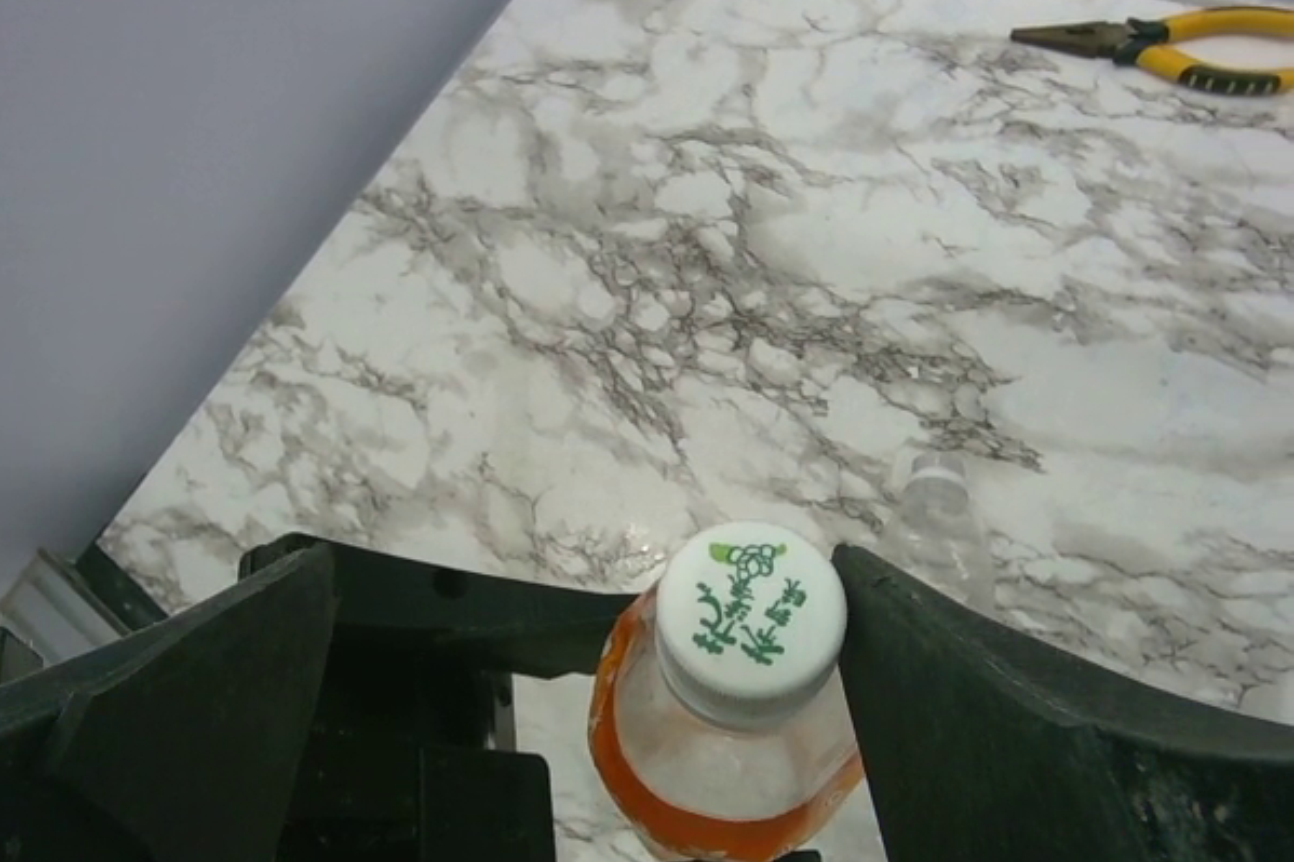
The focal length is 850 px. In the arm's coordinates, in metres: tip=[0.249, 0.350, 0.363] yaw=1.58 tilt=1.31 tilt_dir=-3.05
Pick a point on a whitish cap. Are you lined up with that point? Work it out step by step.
Whitish cap: pixel (755, 623)
Spot straight below the gripper: (631, 616)
Error right in the picture ≈ 0.032 m
Error up in the picture ≈ -0.014 m
Picture right, in the arm's axes = (cos(yaw), sin(yaw)) = (cos(1.58), sin(1.58)) = (-0.009, 1.000)
Picture up, in the arm's axes = (-sin(yaw), cos(yaw)) = (-1.000, -0.009)
Move = error right × picture right + error up × picture up = 0.032 × (-0.009, 1.000) + (-0.014) × (-1.000, -0.009) = (0.014, 0.032) m
New position = tip + move = (0.249, 0.350) + (0.014, 0.032) = (0.263, 0.382) m
Length of the move = √(0.014² + 0.032²) = 0.035 m
Lined up (within 0.02 m)? 0.035 ≥ 0.02, so no
